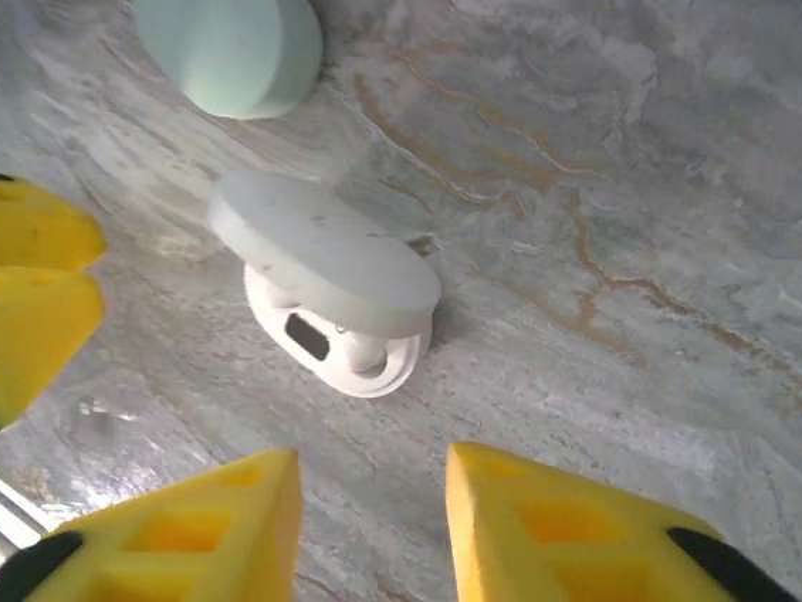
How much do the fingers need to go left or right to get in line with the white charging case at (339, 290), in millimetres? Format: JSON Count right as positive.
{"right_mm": -6}
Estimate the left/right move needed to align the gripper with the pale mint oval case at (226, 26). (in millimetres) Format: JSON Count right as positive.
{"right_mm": -37}
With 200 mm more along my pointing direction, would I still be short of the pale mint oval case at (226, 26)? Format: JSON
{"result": false}
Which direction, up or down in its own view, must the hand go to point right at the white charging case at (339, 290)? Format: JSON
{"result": "up"}
